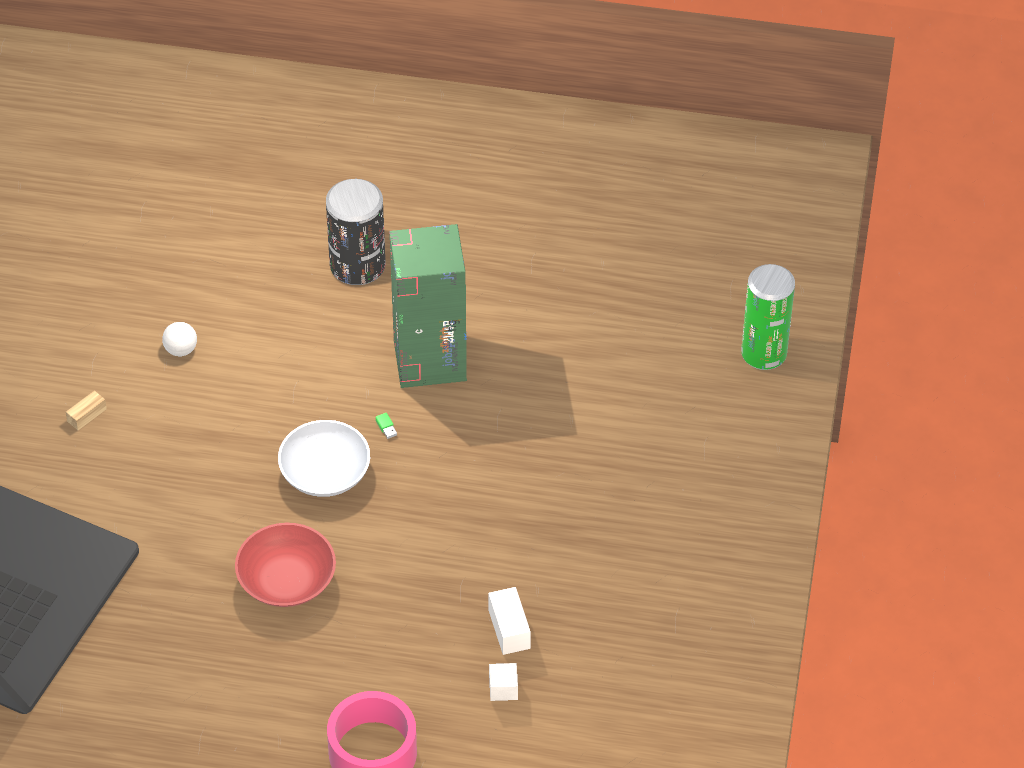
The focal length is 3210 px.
**How far away from the viewer does the point at (134, 388) sit? Answer in m.**
3.69 metres

**If I drew a straight line from the ball at (179, 339) to the cube at (503, 681), how long would it be? Answer in m.**
0.59 metres

**Tell me the distance between the point at (292, 551) and the can at (355, 231). Answer in m.**
0.40 metres

**Could you work out the distance between the point at (860, 329) and the point at (465, 645)? Answer in m.**
1.26 metres

